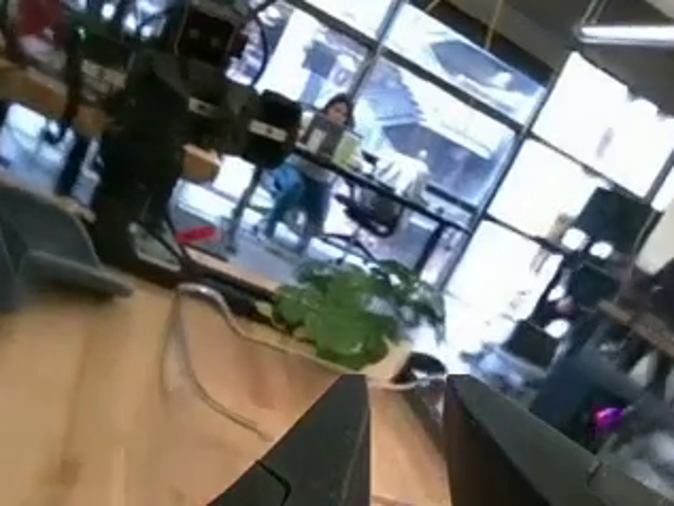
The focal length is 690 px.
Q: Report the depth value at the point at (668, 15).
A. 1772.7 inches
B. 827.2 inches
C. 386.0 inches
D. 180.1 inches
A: D.
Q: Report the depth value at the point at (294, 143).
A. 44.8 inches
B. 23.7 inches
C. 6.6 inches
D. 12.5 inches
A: B.
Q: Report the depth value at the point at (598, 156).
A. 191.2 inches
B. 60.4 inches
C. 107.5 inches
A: A.
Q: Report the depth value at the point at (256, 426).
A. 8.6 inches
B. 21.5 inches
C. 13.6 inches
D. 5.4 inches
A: B.
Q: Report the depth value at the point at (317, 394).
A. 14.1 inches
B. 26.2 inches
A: B.
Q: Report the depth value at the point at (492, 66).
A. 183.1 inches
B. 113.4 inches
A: A.
